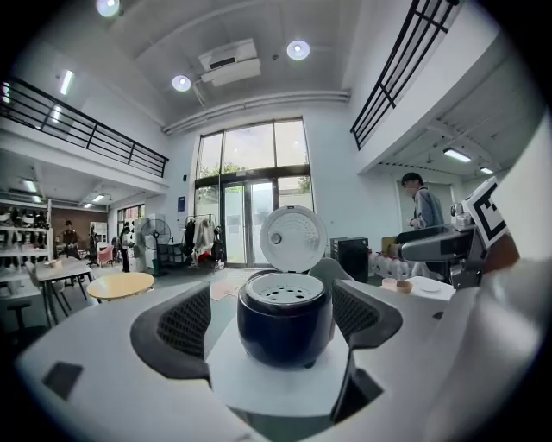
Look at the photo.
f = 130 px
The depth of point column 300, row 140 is 388.4 cm.
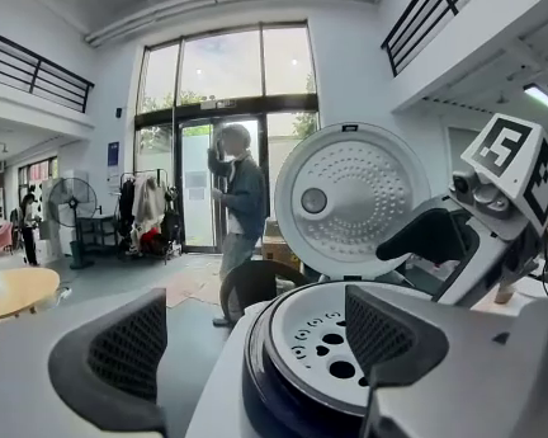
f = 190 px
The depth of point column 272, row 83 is 325.6 cm.
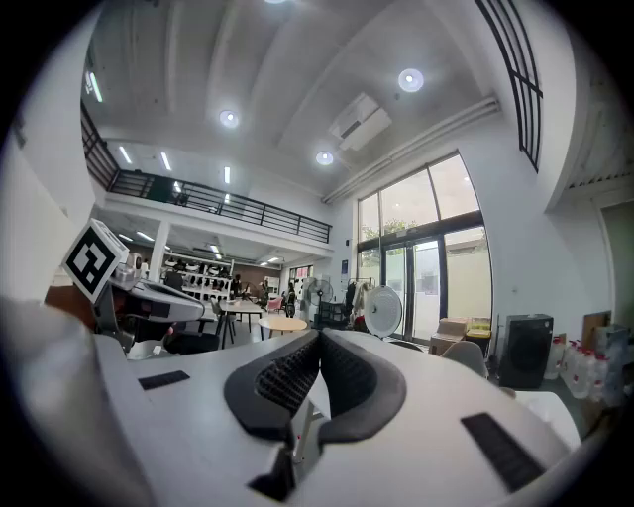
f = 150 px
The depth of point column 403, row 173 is 418.9 cm.
